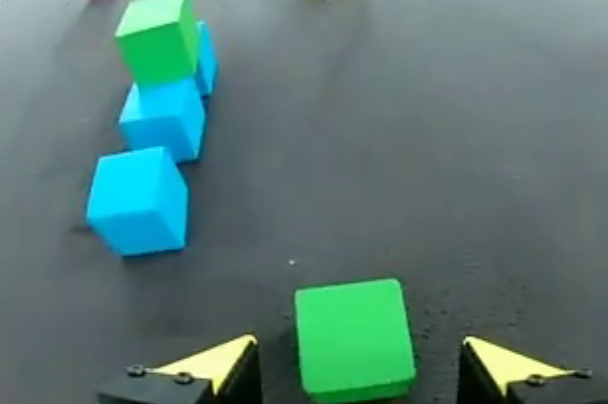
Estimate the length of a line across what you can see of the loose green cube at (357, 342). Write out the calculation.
Real size ≈ 3.1 cm
Edges: (298, 349), (411, 336)
Size in pixels = sqrt((411 - 298)^2 + (349 - 336)^2) = 114 px
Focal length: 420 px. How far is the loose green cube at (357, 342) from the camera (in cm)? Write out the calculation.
Distance = focal length * real size / size in pixels = 420 * 3.1 / 114 = 11.4 cm
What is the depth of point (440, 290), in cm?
14.9
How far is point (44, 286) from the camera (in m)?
0.144
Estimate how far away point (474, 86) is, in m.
0.214
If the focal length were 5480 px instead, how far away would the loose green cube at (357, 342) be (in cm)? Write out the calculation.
Distance = focal length * real size / size in pixels = 5480 * 3.1 / 114 = 149.0 cm
